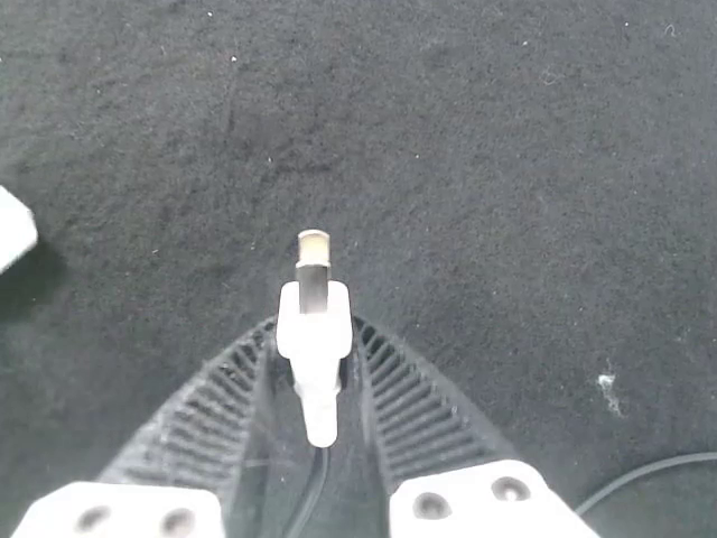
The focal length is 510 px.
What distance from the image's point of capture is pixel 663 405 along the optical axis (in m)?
0.184

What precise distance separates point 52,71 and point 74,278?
84 mm

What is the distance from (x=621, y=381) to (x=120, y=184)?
7.81 inches

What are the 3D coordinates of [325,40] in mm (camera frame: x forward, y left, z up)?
(209, 11, 91)

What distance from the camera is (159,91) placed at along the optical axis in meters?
0.201

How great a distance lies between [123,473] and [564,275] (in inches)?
6.47

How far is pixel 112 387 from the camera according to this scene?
17.7 centimetres

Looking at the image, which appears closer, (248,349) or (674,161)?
(248,349)

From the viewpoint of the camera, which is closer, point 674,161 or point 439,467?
point 439,467

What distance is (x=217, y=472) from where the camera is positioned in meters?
0.080

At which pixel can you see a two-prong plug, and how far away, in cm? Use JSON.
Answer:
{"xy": [312, 296], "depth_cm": 11.4}

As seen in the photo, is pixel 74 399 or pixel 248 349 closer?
pixel 248 349

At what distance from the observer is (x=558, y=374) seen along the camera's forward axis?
18.4 cm

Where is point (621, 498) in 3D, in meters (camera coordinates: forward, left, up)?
(0.176, -0.093, -0.082)

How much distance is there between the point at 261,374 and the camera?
0.339 ft

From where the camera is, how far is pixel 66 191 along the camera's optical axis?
19.1cm

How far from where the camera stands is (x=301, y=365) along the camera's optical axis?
114mm

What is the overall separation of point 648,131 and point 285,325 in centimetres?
17.7
